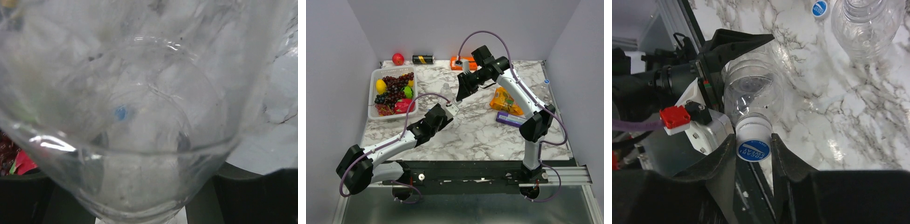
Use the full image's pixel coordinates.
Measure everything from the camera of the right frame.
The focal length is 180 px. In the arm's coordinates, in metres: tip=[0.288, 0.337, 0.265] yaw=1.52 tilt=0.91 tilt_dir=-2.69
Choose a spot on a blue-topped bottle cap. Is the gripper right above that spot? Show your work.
Blue-topped bottle cap: at (754, 150)
Where the gripper would land: (754, 137)
Gap right in the image ≈ 0.004 m
Gap up in the image ≈ -0.008 m
Image right, in the arm's axes = (cos(yaw), sin(yaw)) = (cos(1.52), sin(1.52)) = (0.051, 0.999)
Image up, in the arm's axes = (-sin(yaw), cos(yaw)) = (-0.999, 0.051)
Move = gap right * image right + gap up * image up = 0.004 * (0.051, 0.999) + (-0.008) * (-0.999, 0.051) = (0.008, 0.004) m
New position = tip + move = (0.288, 0.337) + (0.008, 0.004) = (0.296, 0.341) m
Distance to move = sqrt(0.008^2 + 0.004^2) = 0.009 m
Lined up (within 0.02 m)? 0.009 < 0.02, so yes
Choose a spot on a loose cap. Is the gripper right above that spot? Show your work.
Loose cap: at (819, 8)
Where the gripper would land: (754, 137)
Gap right in the image ≈ -0.010 m, after correcting for the viewing angle (in raw pixels, the point is right of the landing spot)
Gap up in the image ≈ 0.188 m
Image right, in the arm's axes = (cos(yaw), sin(yaw)) = (cos(1.52), sin(1.52)) = (0.051, 0.999)
Image up, in the arm's axes = (-sin(yaw), cos(yaw)) = (-0.999, 0.051)
Move = gap right * image right + gap up * image up = -0.010 * (0.051, 0.999) + 0.188 * (-0.999, 0.051) = (-0.188, 0.000) m
New position = tip + move = (0.288, 0.337) + (-0.188, 0.000) = (0.100, 0.337) m
Distance to move = sqrt((-0.188)^2 + 0.000^2) = 0.188 m
Lined up (within 0.02 m)? 0.188 >= 0.02, so no
